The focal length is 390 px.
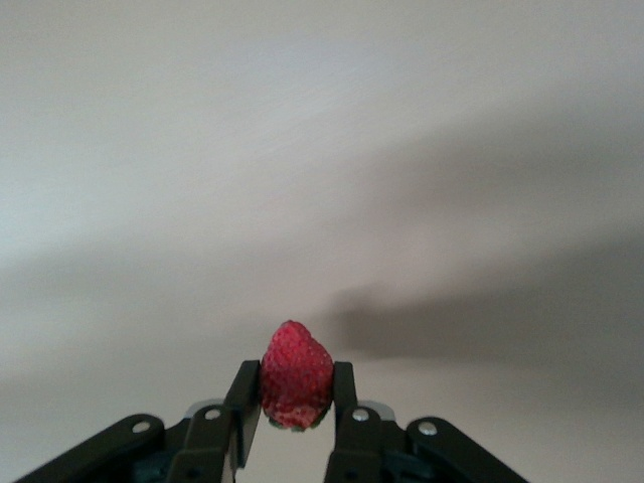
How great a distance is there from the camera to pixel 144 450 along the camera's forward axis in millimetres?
103

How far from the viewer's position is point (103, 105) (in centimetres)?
19.5

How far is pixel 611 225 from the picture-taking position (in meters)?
0.159

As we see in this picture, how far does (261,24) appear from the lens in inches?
6.64

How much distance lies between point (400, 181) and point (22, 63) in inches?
7.96

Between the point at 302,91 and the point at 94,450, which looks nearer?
the point at 94,450

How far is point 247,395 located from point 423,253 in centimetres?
9.8

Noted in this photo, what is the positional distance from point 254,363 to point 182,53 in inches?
5.65

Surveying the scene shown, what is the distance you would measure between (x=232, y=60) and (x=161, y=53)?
3.6 cm

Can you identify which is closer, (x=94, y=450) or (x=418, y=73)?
(x=94, y=450)

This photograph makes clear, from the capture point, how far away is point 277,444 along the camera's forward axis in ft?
0.748

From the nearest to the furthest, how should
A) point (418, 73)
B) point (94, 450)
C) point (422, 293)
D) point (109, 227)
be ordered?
point (94, 450)
point (418, 73)
point (422, 293)
point (109, 227)

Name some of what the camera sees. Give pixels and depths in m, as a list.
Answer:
- strawberry [296, 375]: 0.143 m

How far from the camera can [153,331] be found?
227mm

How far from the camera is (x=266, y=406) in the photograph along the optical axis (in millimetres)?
142

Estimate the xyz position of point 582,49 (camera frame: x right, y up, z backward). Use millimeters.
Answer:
(97, 73, -146)

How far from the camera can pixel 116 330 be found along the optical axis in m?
0.233

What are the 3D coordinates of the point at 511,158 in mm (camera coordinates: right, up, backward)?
(78, 35, -161)
